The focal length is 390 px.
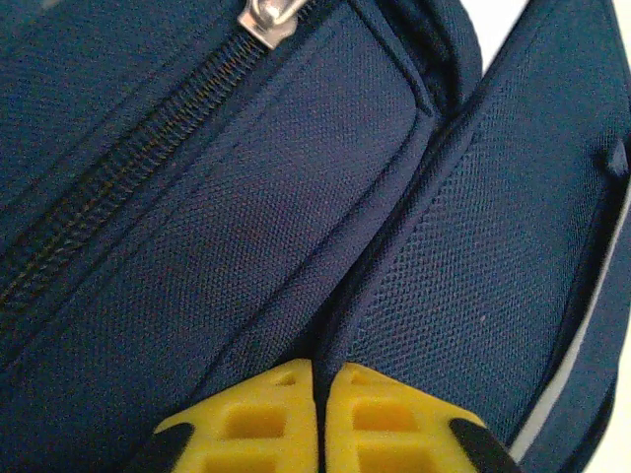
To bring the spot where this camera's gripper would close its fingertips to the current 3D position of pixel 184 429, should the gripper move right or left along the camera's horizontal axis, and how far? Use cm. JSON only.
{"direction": "left", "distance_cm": 2.3}

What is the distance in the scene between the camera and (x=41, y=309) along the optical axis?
6.7 centimetres

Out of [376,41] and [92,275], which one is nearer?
[92,275]

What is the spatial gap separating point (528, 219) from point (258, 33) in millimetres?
94

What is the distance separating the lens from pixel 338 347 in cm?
8.6

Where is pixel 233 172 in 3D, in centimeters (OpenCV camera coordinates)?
(-1.7, -1.3, 7.9)

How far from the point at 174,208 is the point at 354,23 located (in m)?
0.063

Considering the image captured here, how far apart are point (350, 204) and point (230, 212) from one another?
1.13 inches

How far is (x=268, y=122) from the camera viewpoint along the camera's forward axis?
83 mm

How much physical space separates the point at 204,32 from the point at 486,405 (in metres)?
0.119

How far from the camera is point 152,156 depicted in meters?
0.074

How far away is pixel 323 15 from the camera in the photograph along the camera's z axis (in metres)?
0.091

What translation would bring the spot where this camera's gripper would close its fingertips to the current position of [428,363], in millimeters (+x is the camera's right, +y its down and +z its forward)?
(27, -3, 5)

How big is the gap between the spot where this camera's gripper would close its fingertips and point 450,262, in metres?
0.044

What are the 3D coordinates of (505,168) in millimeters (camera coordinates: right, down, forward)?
(55, -20, 113)

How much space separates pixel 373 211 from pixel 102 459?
0.075 m

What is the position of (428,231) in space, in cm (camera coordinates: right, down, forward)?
(2.8, -0.1, 9.7)

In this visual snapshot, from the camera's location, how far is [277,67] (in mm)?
85

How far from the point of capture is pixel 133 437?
0.074 m

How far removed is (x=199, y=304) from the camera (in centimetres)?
7.9

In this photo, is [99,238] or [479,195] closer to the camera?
[99,238]

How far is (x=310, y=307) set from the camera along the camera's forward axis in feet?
0.288
